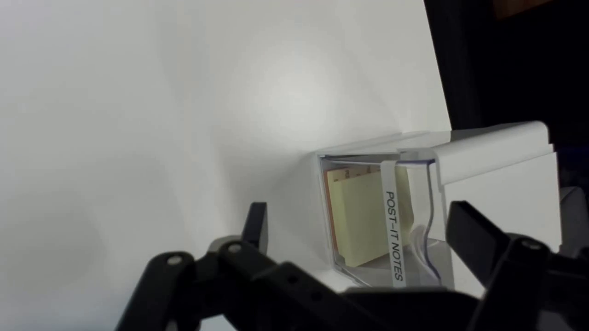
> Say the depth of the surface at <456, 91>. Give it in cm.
150.4 centimeters
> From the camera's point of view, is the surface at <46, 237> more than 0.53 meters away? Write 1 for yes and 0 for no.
0
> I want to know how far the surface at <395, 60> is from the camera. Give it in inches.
13.7 inches
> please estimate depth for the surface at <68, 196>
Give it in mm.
218 millimeters
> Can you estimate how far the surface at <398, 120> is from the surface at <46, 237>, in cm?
31.3 centimeters
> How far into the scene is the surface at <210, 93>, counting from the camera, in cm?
25.9 centimeters
